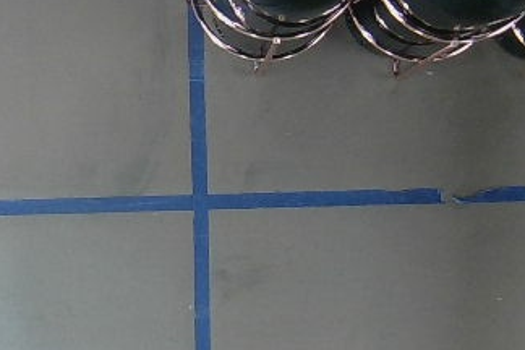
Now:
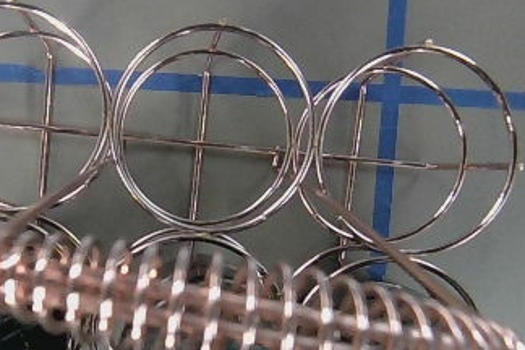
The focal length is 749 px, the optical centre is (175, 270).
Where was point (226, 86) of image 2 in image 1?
out of view
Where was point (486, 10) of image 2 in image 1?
out of view
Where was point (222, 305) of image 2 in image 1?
out of view
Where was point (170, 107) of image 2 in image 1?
out of view
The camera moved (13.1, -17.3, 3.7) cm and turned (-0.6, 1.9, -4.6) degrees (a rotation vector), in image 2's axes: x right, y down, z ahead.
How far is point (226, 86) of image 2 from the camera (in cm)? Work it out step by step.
In image 1: out of view, so can't triangulate
Depth by eye ≈ 42.2 cm
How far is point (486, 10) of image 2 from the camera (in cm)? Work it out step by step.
In image 1: out of view, so can't triangulate
Depth by eye ≈ 41.9 cm
